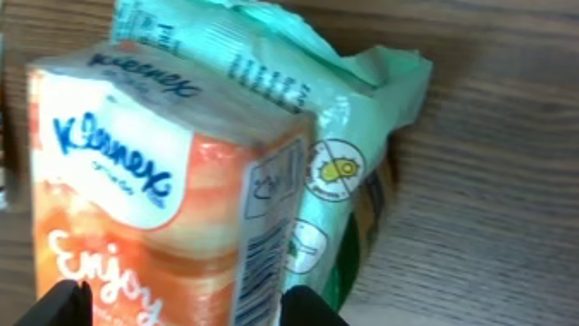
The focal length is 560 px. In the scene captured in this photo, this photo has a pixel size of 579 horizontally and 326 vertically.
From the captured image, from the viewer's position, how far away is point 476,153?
0.21 meters

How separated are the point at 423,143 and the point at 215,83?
0.13 meters

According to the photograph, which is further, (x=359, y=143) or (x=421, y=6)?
(x=421, y=6)

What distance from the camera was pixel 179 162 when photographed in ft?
0.31

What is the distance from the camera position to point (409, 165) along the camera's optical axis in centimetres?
22.4

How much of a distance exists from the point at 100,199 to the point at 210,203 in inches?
0.97

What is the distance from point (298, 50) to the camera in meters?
0.11

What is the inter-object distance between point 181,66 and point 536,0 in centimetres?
13.6

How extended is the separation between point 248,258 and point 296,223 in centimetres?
1.9

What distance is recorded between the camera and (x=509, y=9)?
198mm

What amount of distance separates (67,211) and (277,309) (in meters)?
0.05

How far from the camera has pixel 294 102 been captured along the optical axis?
4.29 inches

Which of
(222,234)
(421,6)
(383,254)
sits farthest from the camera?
(383,254)

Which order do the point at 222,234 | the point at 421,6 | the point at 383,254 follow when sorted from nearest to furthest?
1. the point at 222,234
2. the point at 421,6
3. the point at 383,254

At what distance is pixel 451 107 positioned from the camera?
0.21 metres

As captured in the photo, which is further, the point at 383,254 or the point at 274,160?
the point at 383,254

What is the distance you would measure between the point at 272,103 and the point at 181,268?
0.115 feet

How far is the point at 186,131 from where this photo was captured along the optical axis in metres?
0.09

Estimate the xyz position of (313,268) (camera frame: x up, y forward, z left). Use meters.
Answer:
(-0.023, 0.127, -0.005)

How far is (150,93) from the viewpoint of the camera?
9.9 centimetres

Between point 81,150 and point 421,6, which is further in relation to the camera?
point 421,6

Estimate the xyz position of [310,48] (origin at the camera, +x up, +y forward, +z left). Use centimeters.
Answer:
(2.3, 11.4, -0.4)

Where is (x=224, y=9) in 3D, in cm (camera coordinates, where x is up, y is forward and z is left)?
(3.3, 11.8, 1.4)
